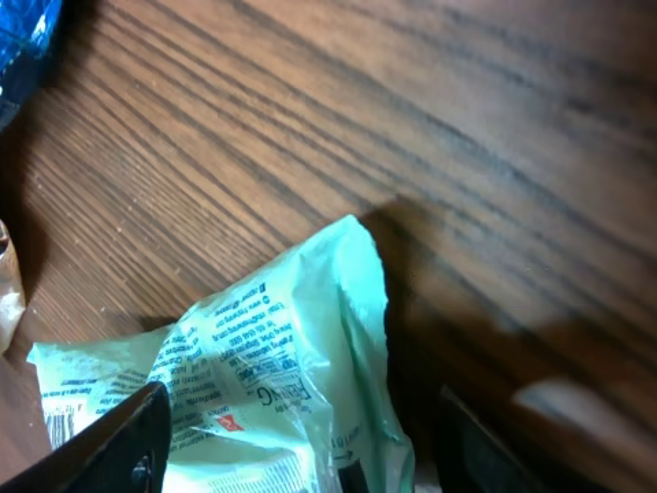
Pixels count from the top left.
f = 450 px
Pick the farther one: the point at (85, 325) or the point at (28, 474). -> The point at (85, 325)
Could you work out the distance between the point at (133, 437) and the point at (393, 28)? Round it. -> 3 inches
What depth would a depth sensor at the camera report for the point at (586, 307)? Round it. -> 3 inches
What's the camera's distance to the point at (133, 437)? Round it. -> 3 inches
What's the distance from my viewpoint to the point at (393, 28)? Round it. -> 3 inches
